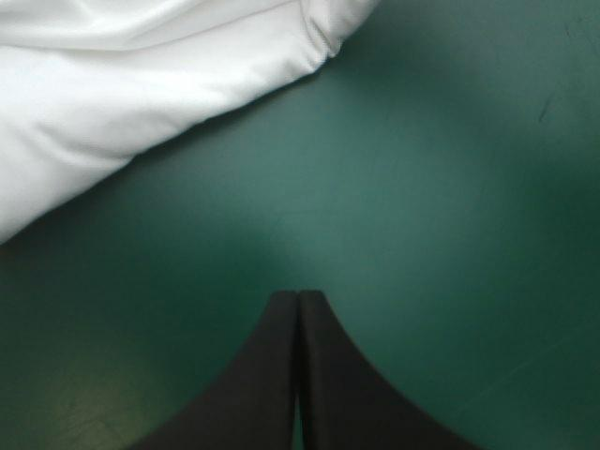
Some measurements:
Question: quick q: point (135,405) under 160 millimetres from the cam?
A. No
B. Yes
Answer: A.

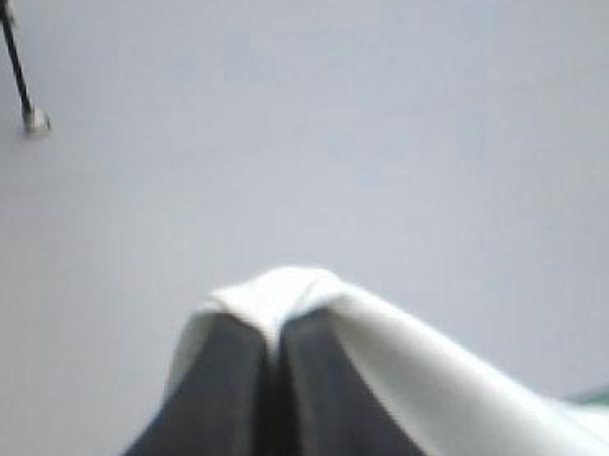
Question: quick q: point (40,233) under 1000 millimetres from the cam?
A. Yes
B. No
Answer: B.

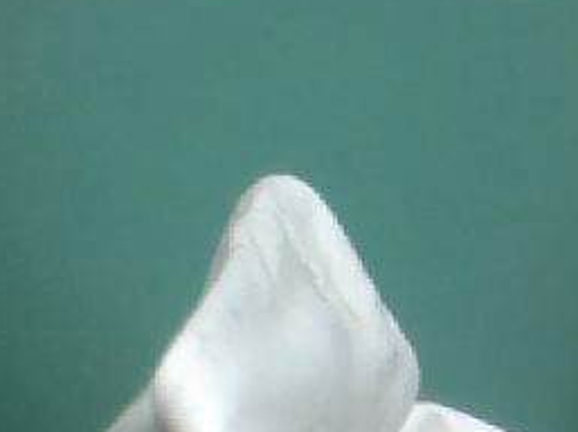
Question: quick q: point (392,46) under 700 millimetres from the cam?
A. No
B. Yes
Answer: B.

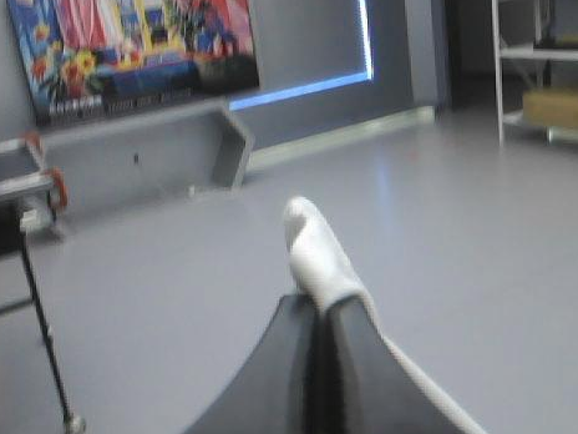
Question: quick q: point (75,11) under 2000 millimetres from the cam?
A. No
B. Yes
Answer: A.

